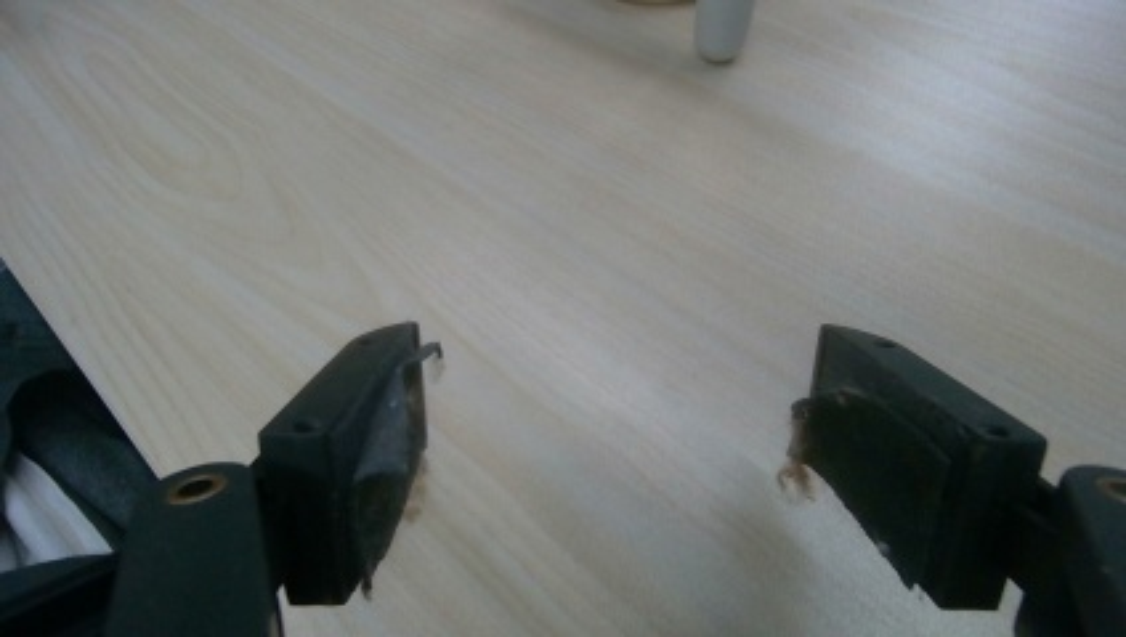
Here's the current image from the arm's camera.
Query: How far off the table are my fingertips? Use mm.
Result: The drop is 29 millimeters.
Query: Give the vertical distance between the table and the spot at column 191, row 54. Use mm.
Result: It's 0 millimeters up.
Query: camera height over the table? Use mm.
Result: The camera is at 130 millimeters.
